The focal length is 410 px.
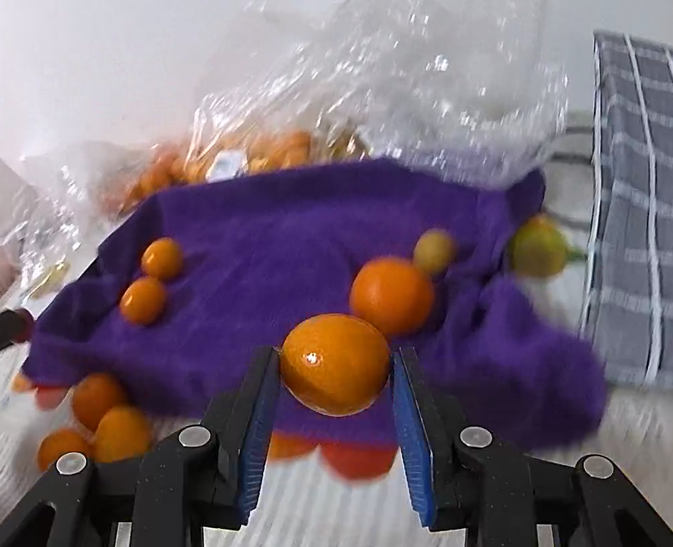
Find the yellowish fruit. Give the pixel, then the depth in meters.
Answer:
[434,250], 0.239 meters

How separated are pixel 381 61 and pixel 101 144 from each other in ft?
1.183

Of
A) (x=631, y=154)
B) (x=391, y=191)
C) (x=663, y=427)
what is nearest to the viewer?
(x=663, y=427)

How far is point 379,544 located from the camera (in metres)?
0.144

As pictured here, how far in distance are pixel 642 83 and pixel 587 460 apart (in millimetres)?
322

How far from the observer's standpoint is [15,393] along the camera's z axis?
26.9 centimetres

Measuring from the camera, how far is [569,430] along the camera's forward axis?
148 mm

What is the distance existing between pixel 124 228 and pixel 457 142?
1.011ft

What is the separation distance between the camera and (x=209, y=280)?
311mm

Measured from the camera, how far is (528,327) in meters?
0.165

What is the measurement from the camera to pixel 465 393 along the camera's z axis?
0.500ft

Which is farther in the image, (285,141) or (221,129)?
(221,129)

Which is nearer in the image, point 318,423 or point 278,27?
point 318,423

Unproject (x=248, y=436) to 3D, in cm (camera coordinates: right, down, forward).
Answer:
(-1.9, 3.5, 8.3)

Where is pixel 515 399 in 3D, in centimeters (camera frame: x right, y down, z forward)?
(6.9, 4.9, 14.5)

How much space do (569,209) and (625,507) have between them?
0.261 metres

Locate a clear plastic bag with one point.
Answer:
(381,65)

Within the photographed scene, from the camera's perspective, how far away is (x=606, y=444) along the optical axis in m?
0.142

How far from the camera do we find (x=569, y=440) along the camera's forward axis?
0.149 meters
